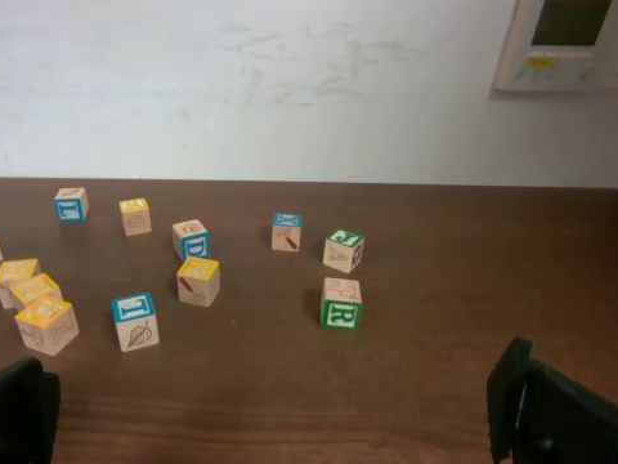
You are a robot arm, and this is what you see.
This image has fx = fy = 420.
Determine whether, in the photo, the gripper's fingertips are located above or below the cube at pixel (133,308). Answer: Below.
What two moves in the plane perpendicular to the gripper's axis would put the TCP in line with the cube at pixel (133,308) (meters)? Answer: Left: 0.093 meters / down: 0.118 meters.
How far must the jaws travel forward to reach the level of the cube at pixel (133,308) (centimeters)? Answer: Around 19.8 centimeters.
